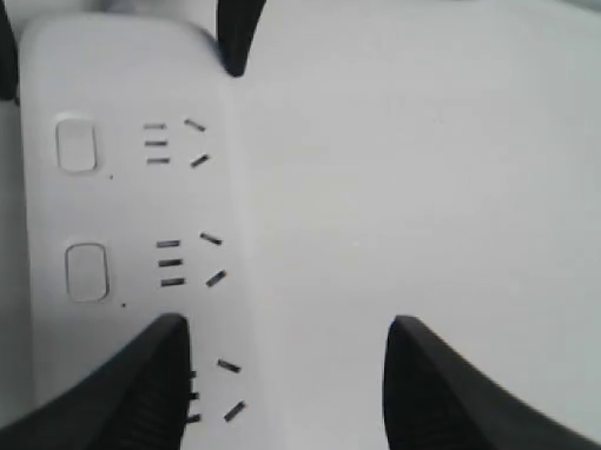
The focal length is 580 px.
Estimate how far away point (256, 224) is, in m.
0.236
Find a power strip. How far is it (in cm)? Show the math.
Position in the image: (134, 230)
Edge pixels: (32, 294), (244, 260)
Size in the image = √((244 - 32)² + (294 - 260)²) = 215 px
Actual size ≈ 6.6 cm
Depth = focal length × actual size / size in the image = 580 × 6.6 / 215 = 17.8 cm
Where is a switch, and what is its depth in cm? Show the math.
Position in the image: (85, 259)
Edge pixels: (87, 244), (87, 302)
Size in the image = 302 - 244 = 58 px
Actual size ≈ 1.8 cm
Depth = focal length × actual size / size in the image = 580 × 1.8 / 58 = 18.0 cm
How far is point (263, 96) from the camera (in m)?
0.254
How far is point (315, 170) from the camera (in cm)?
25.2
